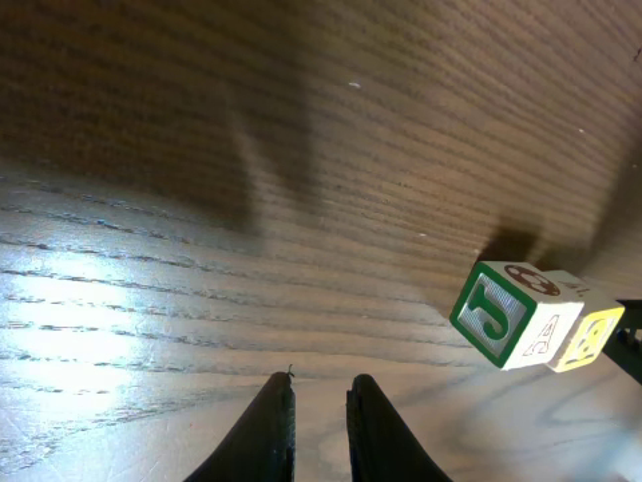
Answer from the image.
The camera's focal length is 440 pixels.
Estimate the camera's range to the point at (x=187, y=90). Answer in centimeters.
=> 9.2cm
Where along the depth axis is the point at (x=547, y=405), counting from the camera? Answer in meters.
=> 0.277m
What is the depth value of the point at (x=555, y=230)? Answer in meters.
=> 0.185m
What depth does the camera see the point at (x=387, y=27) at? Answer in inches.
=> 4.2in
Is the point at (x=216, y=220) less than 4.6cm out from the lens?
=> no
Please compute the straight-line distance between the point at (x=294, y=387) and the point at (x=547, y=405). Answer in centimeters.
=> 20.6cm
